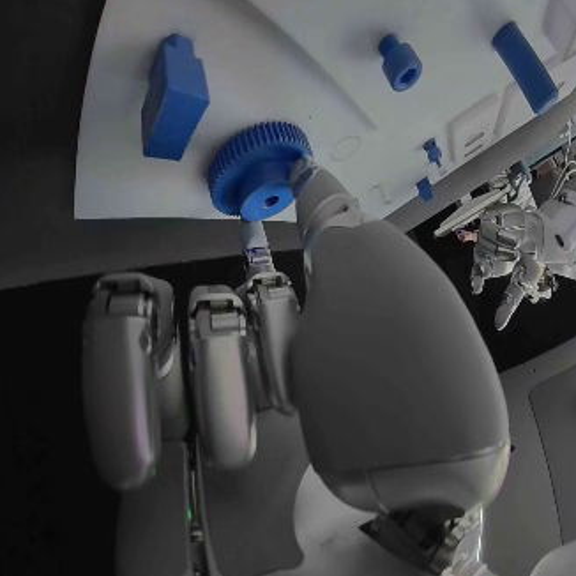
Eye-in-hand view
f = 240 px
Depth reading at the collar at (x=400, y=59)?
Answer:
About 67 mm.
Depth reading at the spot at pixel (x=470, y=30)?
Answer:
About 67 mm.
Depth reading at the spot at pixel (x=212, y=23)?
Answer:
About 59 mm.
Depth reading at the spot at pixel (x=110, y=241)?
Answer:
About 154 mm.
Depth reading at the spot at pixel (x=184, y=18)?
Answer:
About 54 mm.
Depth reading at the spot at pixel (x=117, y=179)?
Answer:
About 103 mm.
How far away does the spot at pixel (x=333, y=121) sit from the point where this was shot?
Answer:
About 125 mm.
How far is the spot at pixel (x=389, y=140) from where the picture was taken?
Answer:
About 159 mm.
